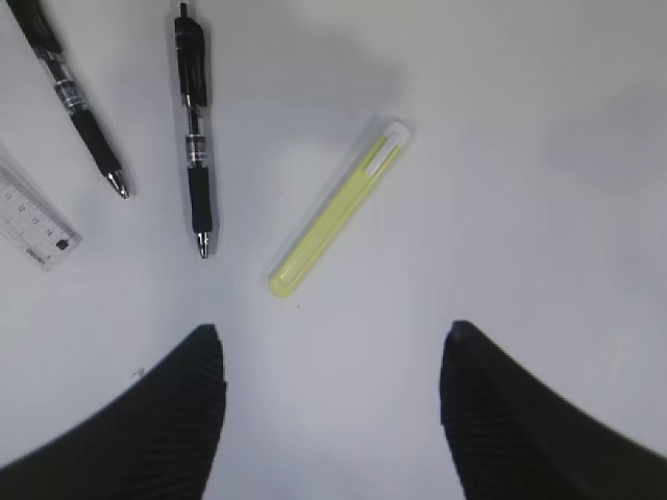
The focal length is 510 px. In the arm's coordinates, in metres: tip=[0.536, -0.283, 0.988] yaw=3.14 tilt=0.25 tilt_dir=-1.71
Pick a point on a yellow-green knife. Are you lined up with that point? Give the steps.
Yellow-green knife: at (340, 207)
Going straight down, the gripper lands at: (313, 216)
Gap right in the picture ≈ 0.016 m
Gap up in the picture ≈ 0.006 m
Picture right, in the arm's axes = (cos(yaw), sin(yaw)) = (cos(3.14), sin(3.14)) = (-1.000, 0.002)
Picture up, in the arm's axes = (-sin(yaw), cos(yaw)) = (-0.002, -1.000)
Move = gap right × picture right + gap up × picture up = 0.016 × (-1.000, 0.002) + 0.006 × (-0.002, -1.000) = (-0.016, -0.006) m
Target = tip + move = (0.536, -0.283) + (-0.016, -0.006) = (0.520, -0.289) m
Distance to move = √((-0.016)² + (-0.006)²) = 0.017 m
Lined up (within 0.02 m)? 0.017 < 0.02, so yes
